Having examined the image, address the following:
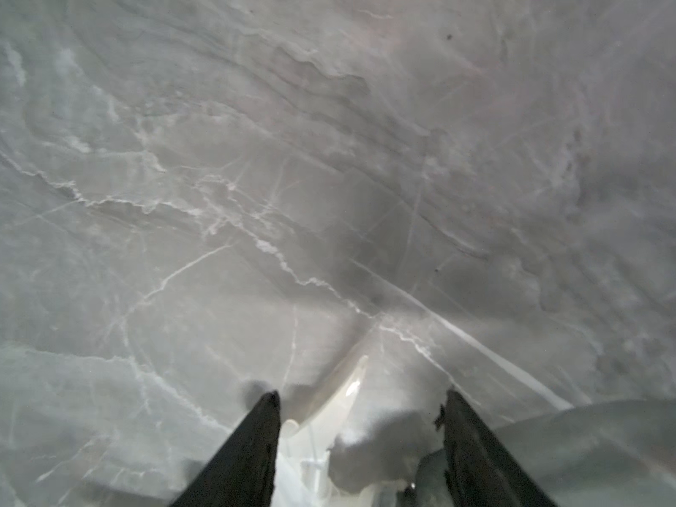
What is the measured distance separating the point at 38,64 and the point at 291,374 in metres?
0.210

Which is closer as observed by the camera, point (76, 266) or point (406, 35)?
point (406, 35)

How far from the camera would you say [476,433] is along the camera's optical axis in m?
0.071

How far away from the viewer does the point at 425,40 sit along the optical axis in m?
0.131

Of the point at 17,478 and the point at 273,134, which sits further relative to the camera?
the point at 17,478

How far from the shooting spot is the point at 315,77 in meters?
0.140

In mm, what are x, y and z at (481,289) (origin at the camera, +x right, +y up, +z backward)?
(67, -15, -128)

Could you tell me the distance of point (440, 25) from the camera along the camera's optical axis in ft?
0.428

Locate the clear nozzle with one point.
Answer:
(342, 394)

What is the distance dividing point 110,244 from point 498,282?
19.8 cm

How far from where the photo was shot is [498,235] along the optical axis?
127mm

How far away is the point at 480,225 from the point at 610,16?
0.105 meters

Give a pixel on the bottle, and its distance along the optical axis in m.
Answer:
(614, 439), 0.121 m

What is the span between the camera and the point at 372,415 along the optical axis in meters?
0.137

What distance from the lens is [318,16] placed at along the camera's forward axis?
139 mm

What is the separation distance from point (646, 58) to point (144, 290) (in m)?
0.261

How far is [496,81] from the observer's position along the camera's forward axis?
4.98 inches

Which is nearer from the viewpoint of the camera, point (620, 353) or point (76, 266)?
point (620, 353)

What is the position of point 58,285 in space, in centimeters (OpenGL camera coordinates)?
(-15.1, -1.6, -16.3)
